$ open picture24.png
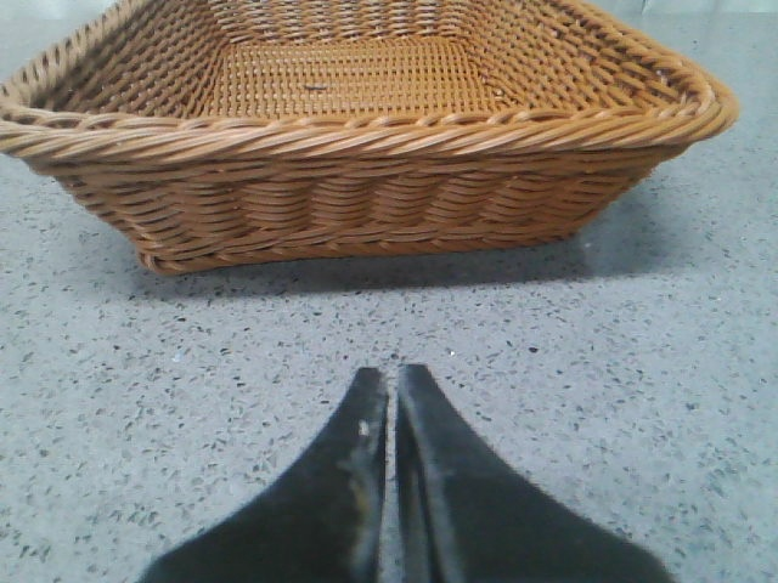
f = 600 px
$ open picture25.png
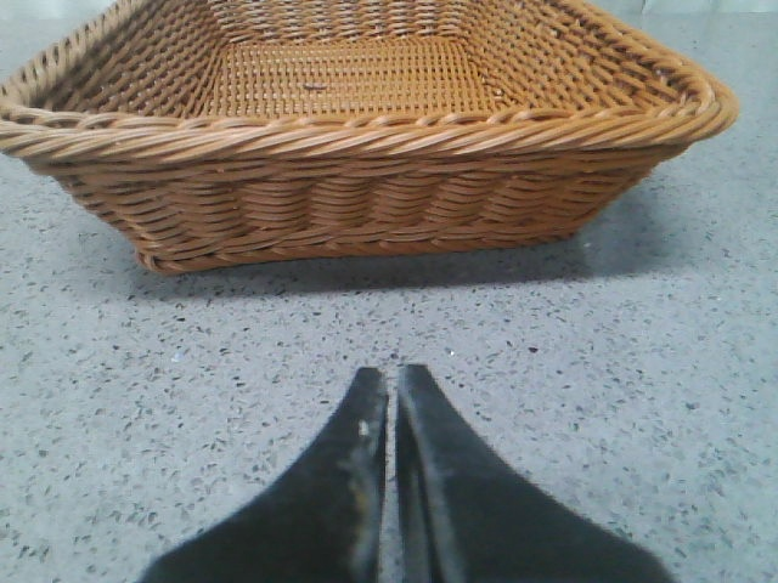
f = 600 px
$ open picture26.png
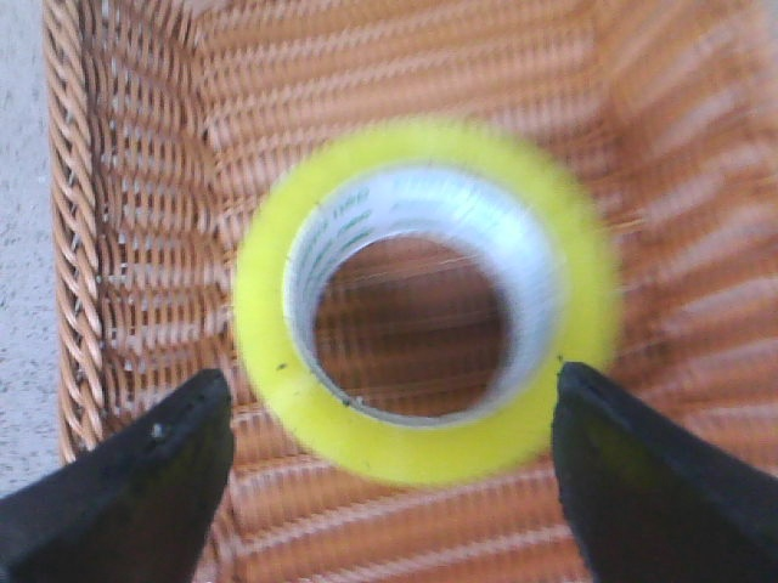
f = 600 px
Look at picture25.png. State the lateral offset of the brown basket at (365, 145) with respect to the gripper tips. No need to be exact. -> 6 mm left
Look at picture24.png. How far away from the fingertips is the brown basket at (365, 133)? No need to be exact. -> 90 mm
